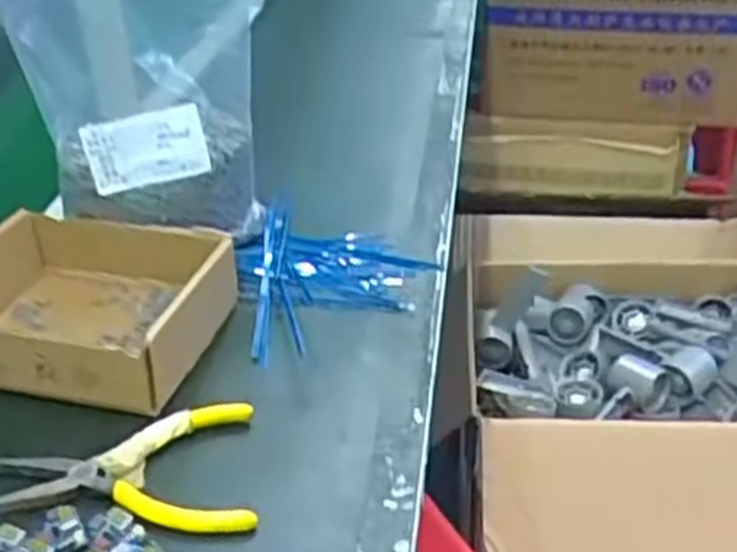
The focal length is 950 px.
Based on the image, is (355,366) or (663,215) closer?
(355,366)

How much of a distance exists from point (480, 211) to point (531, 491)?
675 mm

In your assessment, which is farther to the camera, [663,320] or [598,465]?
[663,320]

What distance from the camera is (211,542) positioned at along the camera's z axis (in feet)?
1.603

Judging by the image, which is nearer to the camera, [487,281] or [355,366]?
[355,366]

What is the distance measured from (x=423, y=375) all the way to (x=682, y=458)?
1.835 feet

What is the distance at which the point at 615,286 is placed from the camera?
4.709 ft

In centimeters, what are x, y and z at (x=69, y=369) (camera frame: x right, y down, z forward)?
(-18.0, 5.6, 56.8)

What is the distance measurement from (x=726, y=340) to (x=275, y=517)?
2.994 ft

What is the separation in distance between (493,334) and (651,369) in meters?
0.226

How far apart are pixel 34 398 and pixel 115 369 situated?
82 millimetres

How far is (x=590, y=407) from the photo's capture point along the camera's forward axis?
1.156 meters

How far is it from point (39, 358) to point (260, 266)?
7.75 inches

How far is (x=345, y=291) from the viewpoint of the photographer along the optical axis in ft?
2.282

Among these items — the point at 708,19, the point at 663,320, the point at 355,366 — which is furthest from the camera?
the point at 708,19

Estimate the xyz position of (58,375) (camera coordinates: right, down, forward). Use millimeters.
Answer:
(-188, 60, 573)

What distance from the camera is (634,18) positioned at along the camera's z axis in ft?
5.370

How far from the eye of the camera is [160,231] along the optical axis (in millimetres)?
673

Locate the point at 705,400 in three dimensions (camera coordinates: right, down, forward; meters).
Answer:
(0.417, 0.154, 1.173)

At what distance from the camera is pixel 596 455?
1055 mm

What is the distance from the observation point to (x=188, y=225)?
2.266ft

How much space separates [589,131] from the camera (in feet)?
6.051

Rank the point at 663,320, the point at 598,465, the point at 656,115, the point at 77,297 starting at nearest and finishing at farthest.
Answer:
1. the point at 77,297
2. the point at 598,465
3. the point at 663,320
4. the point at 656,115
